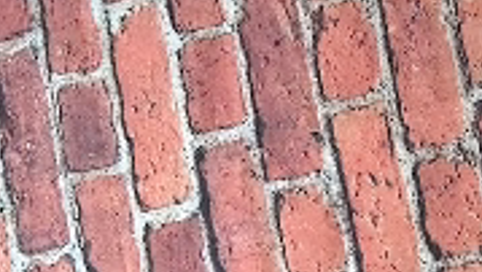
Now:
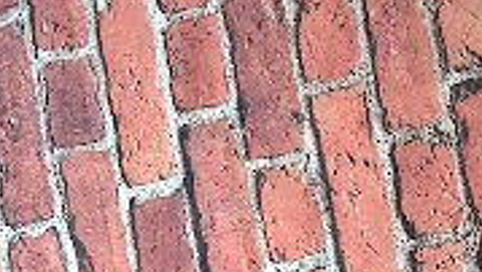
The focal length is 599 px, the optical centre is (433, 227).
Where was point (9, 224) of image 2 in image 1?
[24, 252]
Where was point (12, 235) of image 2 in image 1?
[27, 263]
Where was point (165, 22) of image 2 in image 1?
[179, 42]
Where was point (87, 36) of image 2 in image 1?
[101, 58]
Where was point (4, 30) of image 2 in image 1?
[18, 55]
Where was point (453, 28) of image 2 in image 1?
[476, 43]
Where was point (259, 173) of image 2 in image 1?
[279, 195]
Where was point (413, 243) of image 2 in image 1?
[438, 265]
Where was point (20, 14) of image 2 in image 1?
[33, 39]
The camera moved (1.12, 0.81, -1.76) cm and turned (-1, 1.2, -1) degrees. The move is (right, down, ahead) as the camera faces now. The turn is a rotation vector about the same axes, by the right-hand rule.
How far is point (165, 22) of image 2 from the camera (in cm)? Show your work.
Same point in image 1: (179, 42)
Lens distortion: small, but non-square pixels can throw off triangulation
Depth ~ 60.0 cm
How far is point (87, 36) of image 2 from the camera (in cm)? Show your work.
Same point in image 1: (101, 58)
Lens distortion: small, but non-square pixels can throw off triangulation
Depth ~ 60.7 cm
